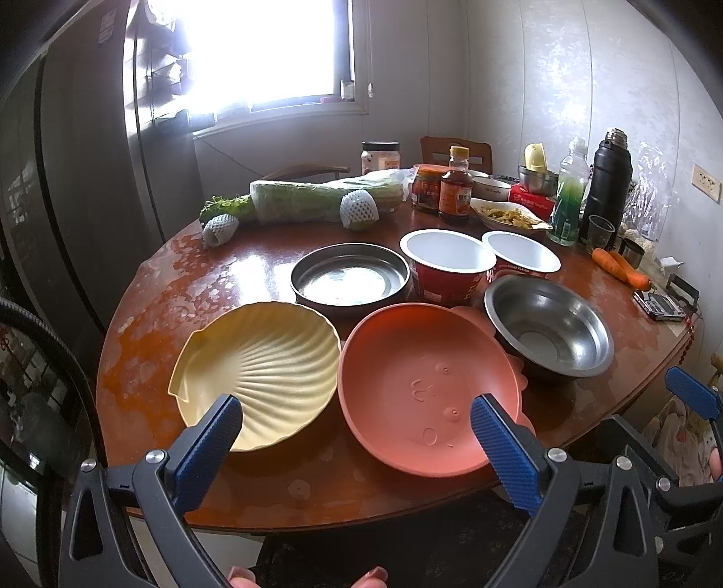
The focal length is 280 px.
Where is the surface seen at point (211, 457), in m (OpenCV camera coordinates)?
(-0.051, 0.049, 0.077)

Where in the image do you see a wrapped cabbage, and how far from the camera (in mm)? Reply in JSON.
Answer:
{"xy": [316, 199], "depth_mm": 453}

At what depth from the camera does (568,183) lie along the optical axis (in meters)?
0.38

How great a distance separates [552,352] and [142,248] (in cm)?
109.8

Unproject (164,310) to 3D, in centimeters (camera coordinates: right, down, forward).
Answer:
(-25.6, -0.7, 30.0)

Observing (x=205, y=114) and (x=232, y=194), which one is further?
(x=232, y=194)

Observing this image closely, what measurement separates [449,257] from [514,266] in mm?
88

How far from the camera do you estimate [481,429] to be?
0.320 feet

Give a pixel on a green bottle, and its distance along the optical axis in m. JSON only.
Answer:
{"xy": [570, 195], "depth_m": 0.387}

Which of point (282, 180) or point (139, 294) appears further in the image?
point (282, 180)

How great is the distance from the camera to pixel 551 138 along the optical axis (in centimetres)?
78.4

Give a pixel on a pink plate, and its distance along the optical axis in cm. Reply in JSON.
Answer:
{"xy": [425, 385], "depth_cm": 21.1}

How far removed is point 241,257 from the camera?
0.40m

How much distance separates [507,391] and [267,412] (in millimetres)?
182

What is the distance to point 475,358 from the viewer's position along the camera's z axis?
0.22 metres

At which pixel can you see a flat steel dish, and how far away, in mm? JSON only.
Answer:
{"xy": [350, 281], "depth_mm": 336}

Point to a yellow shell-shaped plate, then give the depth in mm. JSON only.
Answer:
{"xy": [262, 367], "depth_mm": 226}

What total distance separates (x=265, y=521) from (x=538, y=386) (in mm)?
242

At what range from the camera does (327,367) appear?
21.5 centimetres

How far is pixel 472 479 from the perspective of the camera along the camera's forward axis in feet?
0.50

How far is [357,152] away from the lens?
1.31 meters

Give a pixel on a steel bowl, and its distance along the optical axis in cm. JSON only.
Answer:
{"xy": [549, 330], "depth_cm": 25.5}
